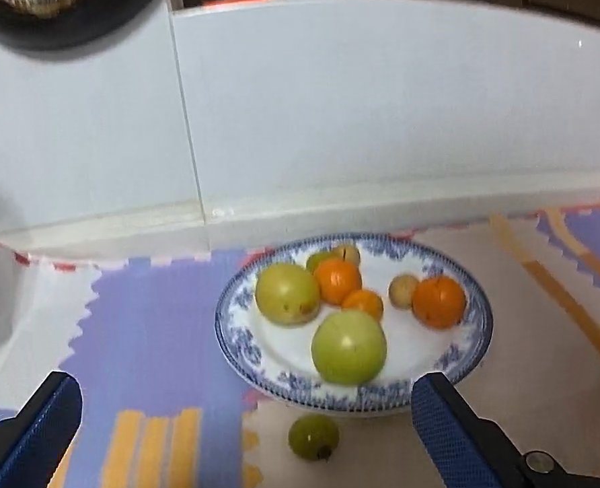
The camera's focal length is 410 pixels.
- further back: the small green fruit near (314, 437) or the plate near (467, 355): the plate
- further back: the spot at (310, 359) or the spot at (573, 130): the spot at (573, 130)
- further back: the spot at (290, 5) or the spot at (182, 149): the spot at (182, 149)
